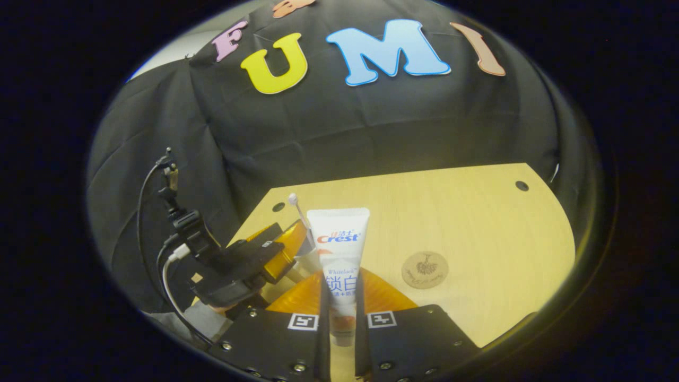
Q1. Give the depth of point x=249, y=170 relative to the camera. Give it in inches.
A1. 33.8

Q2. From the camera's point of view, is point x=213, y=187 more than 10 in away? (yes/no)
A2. Yes.

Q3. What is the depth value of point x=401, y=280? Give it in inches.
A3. 10.6

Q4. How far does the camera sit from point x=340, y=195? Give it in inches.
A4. 22.8

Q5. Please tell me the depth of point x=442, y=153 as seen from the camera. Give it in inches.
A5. 20.6

